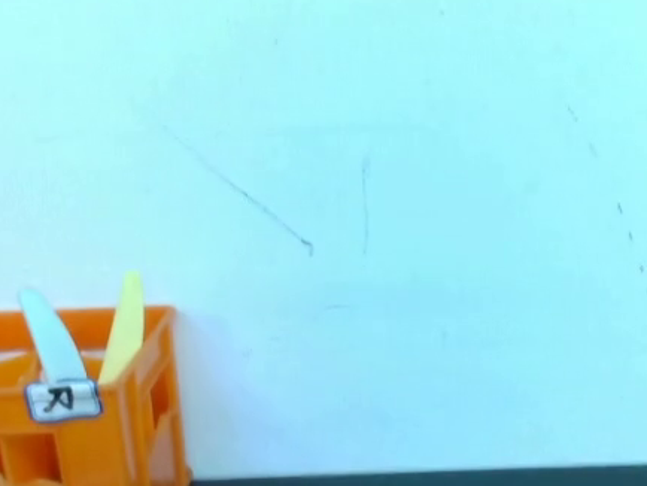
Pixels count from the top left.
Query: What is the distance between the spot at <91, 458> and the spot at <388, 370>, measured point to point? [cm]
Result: 21 cm.
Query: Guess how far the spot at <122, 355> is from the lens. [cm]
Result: 53 cm.
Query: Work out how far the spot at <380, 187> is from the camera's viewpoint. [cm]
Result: 58 cm.
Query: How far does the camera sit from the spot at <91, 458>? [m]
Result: 0.49 m.
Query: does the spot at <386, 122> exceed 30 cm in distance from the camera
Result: Yes.
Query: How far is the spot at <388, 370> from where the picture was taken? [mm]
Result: 612 mm.
